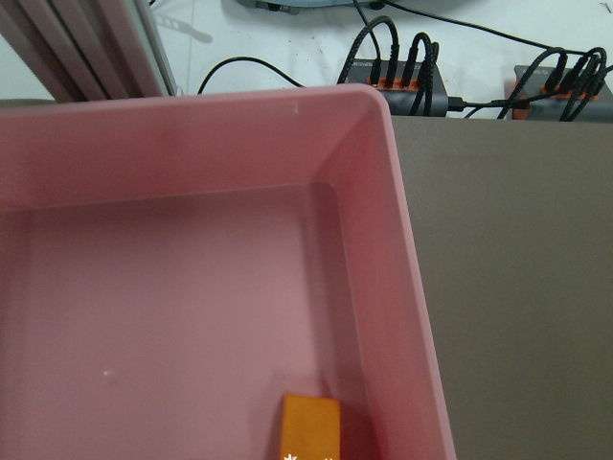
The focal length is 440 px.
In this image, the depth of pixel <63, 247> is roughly 27.8 centimetres.
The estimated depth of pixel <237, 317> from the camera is 27.6 centimetres.
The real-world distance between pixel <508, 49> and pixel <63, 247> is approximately 47.5 centimetres.
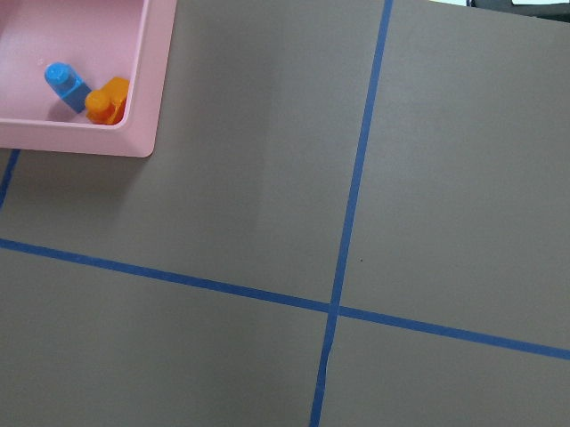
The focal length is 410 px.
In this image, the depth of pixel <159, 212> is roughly 46.1 centimetres.
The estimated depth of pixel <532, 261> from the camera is 44.7 centimetres.
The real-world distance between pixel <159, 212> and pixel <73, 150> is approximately 11.6 centimetres.
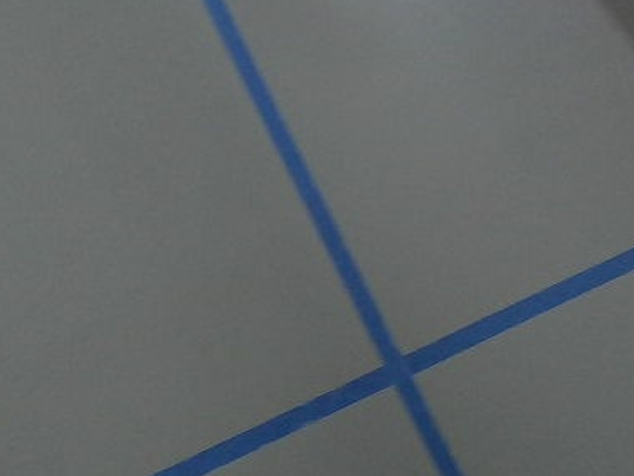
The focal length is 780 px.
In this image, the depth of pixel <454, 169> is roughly 38.1 centimetres.
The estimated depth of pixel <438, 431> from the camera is 36.8 centimetres.
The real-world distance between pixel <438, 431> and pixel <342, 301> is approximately 7.7 centimetres.
